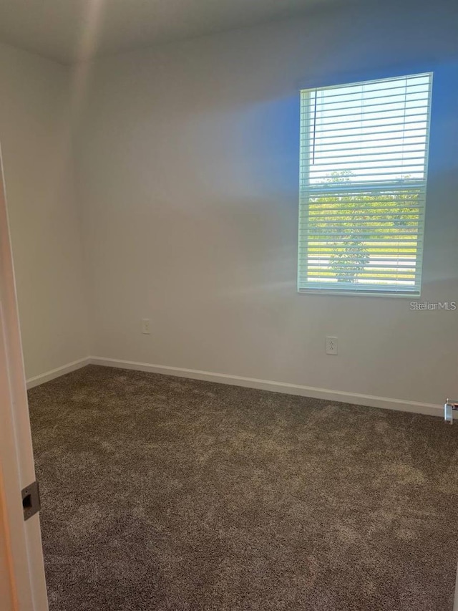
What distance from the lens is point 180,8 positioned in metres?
2.66

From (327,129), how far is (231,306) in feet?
4.74

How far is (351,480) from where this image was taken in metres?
2.22

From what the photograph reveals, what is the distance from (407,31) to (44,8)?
220 centimetres

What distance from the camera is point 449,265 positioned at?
269 centimetres

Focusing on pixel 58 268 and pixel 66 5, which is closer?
pixel 66 5

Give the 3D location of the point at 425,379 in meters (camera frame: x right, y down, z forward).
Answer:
(1.33, 0.50, 2.90)

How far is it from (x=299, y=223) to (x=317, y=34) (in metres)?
1.21

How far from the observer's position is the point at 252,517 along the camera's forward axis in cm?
195

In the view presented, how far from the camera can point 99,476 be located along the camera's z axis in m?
2.28

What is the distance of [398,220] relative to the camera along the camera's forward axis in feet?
9.16

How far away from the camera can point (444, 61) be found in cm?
250

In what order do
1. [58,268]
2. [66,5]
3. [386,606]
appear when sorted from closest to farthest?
[386,606] < [66,5] < [58,268]

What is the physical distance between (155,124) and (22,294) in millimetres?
1710

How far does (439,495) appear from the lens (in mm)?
2092

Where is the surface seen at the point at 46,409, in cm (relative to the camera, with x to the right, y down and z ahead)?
(-133, 75, 311)

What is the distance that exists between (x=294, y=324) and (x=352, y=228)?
2.65ft

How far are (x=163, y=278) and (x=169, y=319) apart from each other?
354mm

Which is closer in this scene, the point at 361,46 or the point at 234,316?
the point at 361,46

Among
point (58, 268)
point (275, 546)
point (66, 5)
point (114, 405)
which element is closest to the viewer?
point (275, 546)

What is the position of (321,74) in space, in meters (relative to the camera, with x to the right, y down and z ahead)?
(0.61, -1.52, 2.81)

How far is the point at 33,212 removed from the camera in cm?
346

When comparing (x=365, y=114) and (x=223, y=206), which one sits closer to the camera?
(x=365, y=114)
